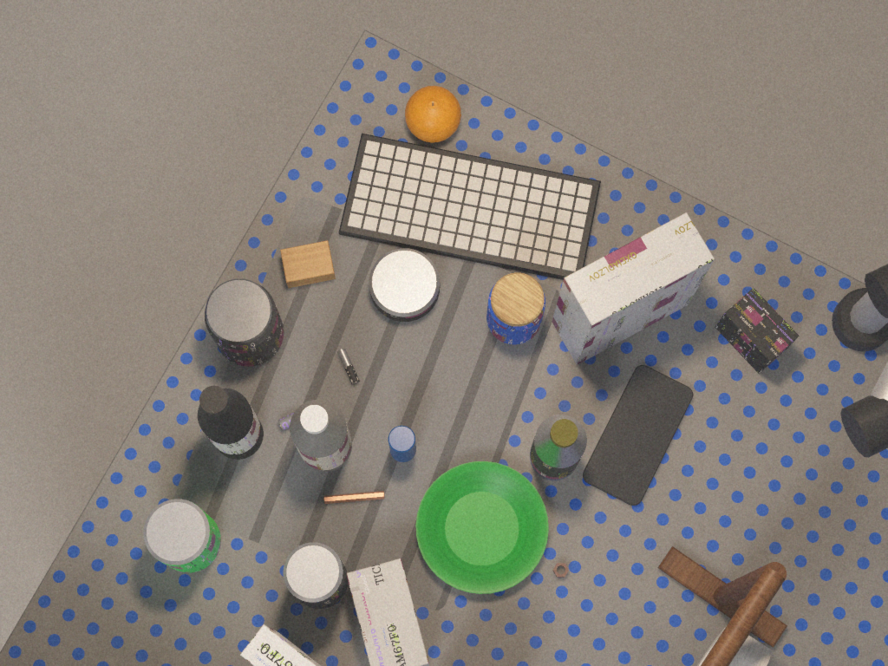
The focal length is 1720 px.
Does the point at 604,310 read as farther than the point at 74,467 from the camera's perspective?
No

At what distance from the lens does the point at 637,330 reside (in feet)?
6.796

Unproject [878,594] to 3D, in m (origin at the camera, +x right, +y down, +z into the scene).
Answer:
(0.508, 0.306, 2.014)

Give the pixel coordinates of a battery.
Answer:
(348, 366)

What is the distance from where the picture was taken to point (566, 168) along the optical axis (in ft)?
6.981

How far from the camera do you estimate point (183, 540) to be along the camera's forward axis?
6.286ft

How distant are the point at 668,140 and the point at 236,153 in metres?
0.784

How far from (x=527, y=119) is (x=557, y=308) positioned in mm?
275

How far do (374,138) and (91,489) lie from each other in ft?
3.718

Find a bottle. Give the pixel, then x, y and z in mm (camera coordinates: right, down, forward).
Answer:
[321,435], at (-135, 113, 1888)

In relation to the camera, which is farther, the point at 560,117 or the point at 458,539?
the point at 560,117

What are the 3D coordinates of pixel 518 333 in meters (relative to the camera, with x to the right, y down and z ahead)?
(0.087, 0.001, 2.013)

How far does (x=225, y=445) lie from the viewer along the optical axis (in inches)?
76.39

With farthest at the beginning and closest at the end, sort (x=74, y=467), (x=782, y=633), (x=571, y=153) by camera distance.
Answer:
1. (x=74, y=467)
2. (x=571, y=153)
3. (x=782, y=633)

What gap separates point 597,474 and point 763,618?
254 millimetres

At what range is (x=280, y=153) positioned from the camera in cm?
312.0

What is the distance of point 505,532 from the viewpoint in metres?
2.025

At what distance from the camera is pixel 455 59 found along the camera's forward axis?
124.42 inches

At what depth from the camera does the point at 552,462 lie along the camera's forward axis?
1.921 meters
